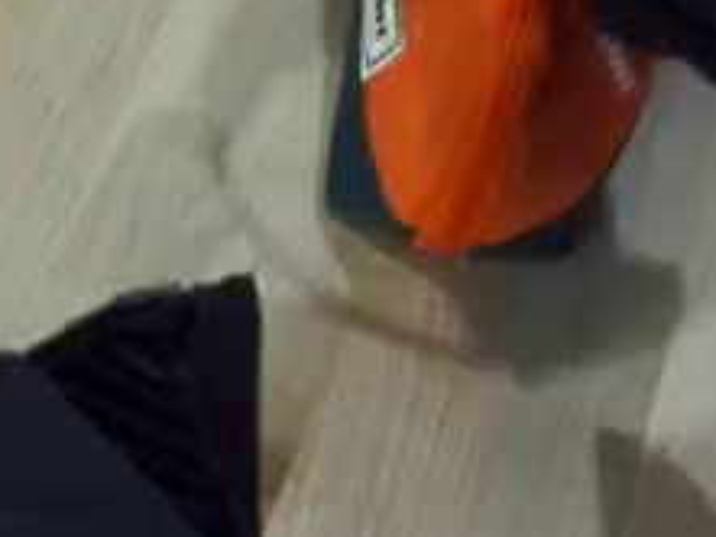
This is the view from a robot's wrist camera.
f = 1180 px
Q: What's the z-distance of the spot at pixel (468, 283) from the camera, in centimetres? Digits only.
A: 35.8
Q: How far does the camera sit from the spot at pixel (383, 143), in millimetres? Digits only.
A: 332
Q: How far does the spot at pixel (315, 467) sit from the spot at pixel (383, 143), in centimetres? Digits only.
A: 9.3
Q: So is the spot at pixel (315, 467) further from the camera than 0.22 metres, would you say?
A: Yes
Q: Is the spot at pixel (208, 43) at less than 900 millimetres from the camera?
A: Yes
